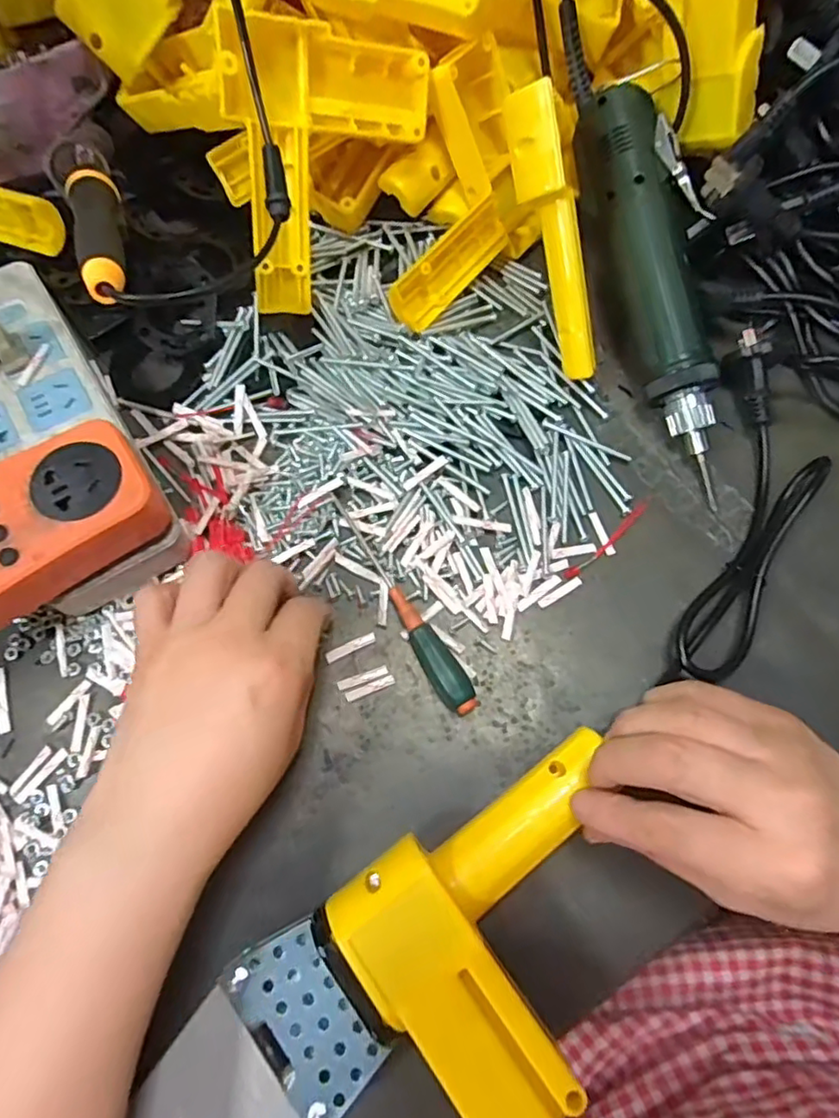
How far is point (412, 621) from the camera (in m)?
0.328
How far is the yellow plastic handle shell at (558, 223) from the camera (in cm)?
33.1
